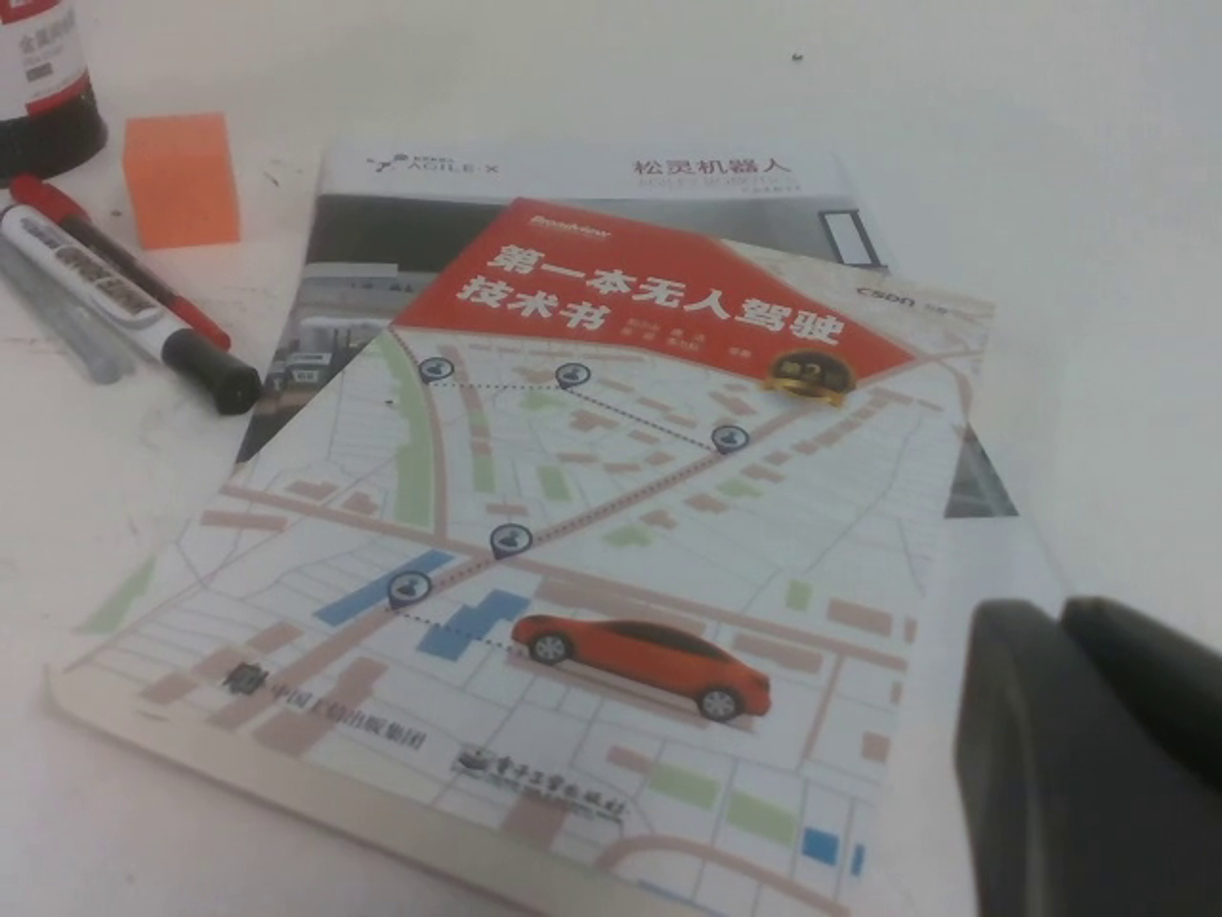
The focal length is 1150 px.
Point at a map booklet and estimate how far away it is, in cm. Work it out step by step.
Location: (554, 612)
Edge pixels: (227, 485), (915, 637)
Apparent size = sqrt((915 - 227)**2 + (637 - 485)**2) = 705 px
True size ~ 17.6 cm
Distance = focal length * true size / apparent size = 1150 * 17.6 / 705 = 28.7 cm
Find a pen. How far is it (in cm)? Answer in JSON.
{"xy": [31, 191], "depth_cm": 43.0}
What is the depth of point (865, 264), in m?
0.431
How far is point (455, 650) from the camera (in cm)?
26.0
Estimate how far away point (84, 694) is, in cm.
25.0
